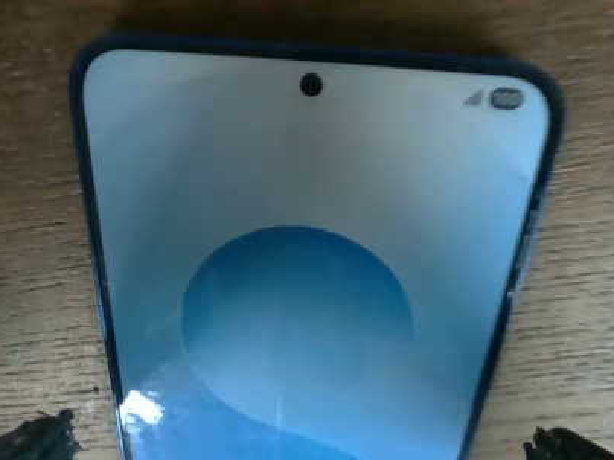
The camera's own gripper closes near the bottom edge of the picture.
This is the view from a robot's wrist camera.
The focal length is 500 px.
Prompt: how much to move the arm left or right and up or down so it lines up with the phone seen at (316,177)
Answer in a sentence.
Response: Lining up the fingers on the phone means moving them 0.2 centimetres to the right and 4.9 centimetres up.

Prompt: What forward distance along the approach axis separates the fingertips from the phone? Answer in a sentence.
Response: In the pointing direction, the distance still to close between the jaws and the phone is 1.6 centimetres.

